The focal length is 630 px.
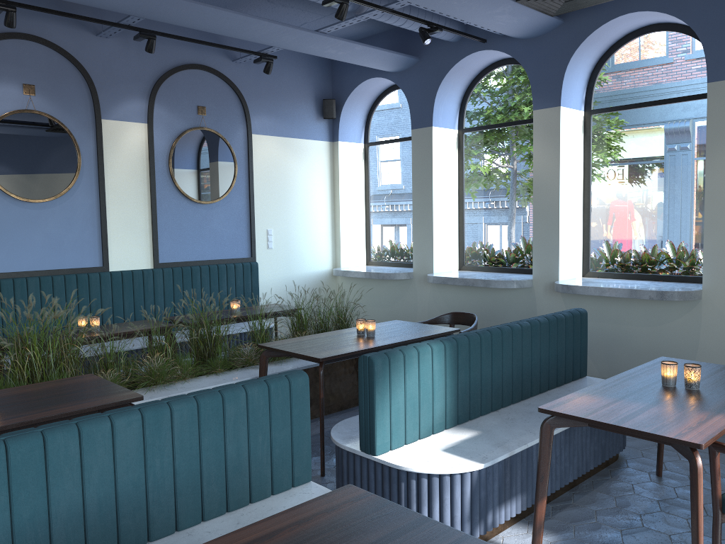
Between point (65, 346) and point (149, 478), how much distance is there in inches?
82.9

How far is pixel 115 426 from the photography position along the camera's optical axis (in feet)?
7.18

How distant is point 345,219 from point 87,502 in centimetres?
655

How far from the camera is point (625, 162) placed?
6100 millimetres

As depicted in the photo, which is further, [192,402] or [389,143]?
[389,143]

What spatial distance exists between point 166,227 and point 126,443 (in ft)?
16.1

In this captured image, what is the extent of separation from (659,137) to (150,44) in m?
4.88

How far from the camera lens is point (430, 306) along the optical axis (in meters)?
7.37

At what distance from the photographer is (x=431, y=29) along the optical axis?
594 centimetres

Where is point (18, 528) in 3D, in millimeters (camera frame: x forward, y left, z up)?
(1983, 1088, -808)

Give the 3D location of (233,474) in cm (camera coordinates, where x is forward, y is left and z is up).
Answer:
(253, 52, -82)

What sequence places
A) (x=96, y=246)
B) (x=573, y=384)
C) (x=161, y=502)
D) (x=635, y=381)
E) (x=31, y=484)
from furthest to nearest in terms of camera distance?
(x=96, y=246)
(x=573, y=384)
(x=635, y=381)
(x=161, y=502)
(x=31, y=484)

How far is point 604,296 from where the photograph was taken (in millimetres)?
5826

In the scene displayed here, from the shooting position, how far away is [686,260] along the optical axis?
5.76 metres

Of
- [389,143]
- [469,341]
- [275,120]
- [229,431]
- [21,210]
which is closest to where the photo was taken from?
[229,431]

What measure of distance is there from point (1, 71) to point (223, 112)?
2.29 metres

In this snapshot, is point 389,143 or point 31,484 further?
point 389,143

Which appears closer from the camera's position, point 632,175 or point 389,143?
point 632,175

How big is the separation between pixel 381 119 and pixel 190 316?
459 cm

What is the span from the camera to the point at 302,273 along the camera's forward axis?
26.7 ft

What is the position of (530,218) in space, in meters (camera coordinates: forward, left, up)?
(6.89, -1.85, 0.59)

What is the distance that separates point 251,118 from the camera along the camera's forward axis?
7.50 m

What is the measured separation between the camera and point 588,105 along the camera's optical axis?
6.31 meters
